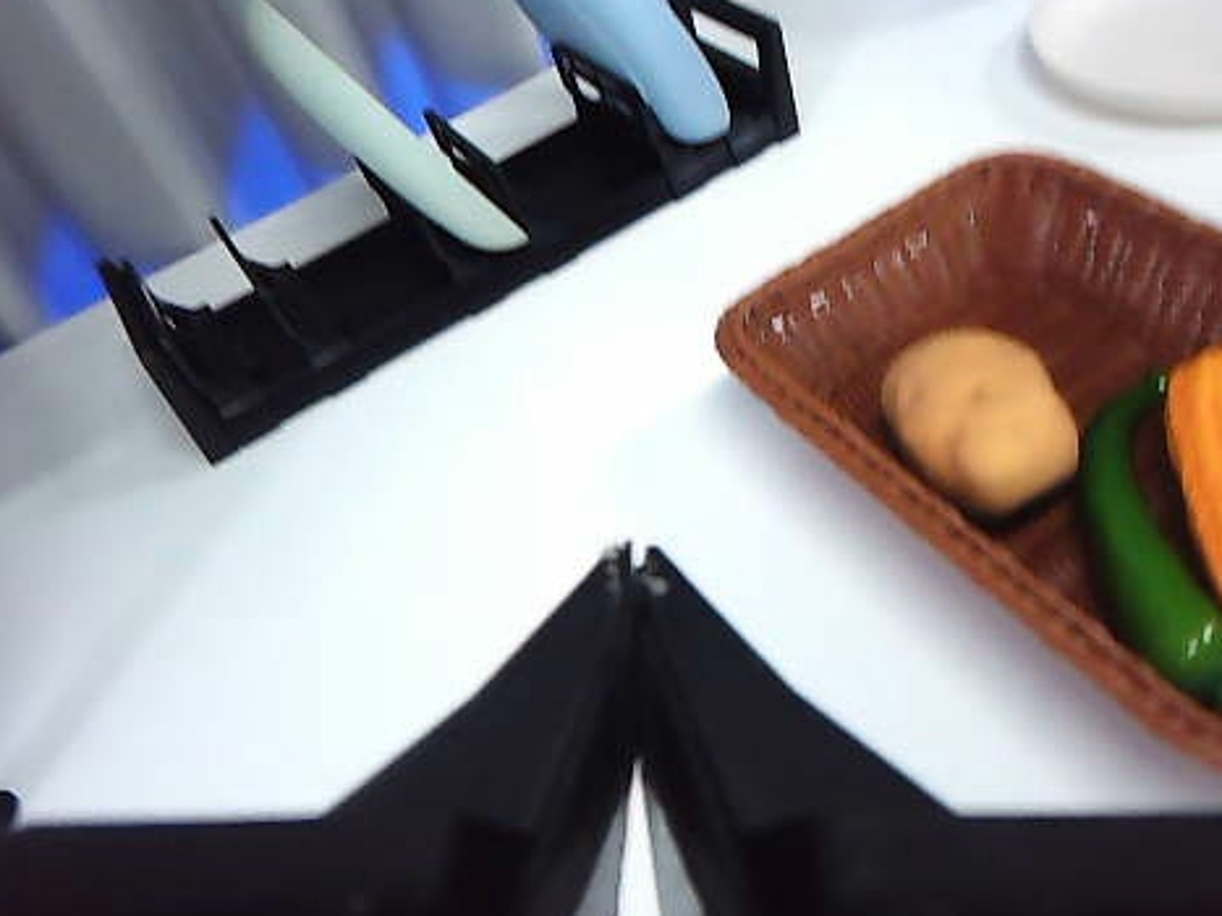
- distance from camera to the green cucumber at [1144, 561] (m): 0.410
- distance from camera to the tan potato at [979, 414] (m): 0.443
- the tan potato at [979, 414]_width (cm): 6.3
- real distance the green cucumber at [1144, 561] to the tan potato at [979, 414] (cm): 7.5
